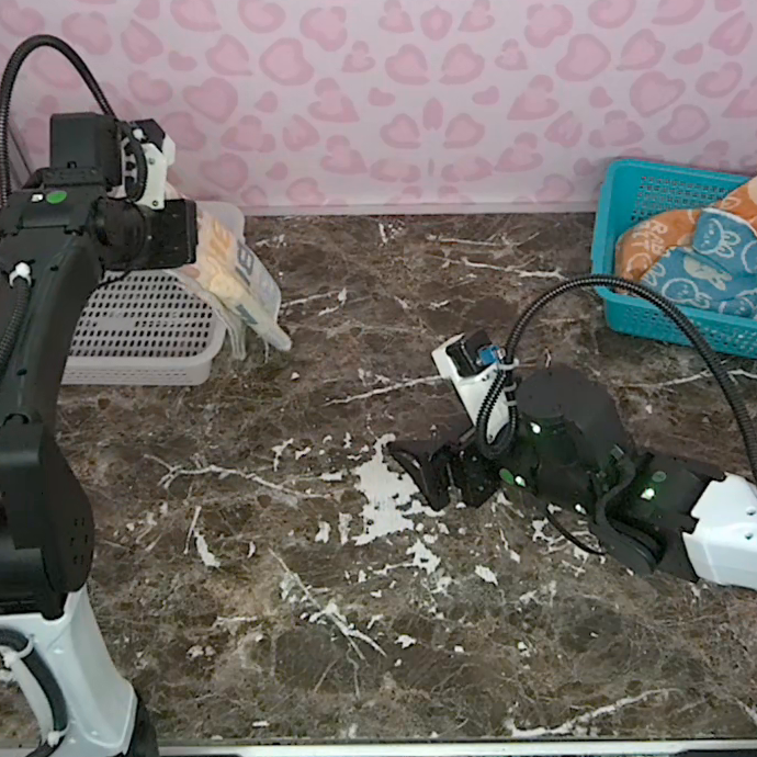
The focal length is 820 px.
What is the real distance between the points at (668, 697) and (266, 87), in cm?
85.7
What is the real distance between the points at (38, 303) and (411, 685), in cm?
52.9
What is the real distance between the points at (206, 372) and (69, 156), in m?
0.411
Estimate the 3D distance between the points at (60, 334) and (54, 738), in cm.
29.1
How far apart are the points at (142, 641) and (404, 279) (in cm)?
55.6
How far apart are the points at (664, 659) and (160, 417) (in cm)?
62.9
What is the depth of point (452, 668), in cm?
82.5
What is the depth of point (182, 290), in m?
0.864
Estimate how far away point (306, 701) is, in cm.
80.4
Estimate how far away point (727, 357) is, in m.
1.054
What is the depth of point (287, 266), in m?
1.172
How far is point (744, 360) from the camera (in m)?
1.053
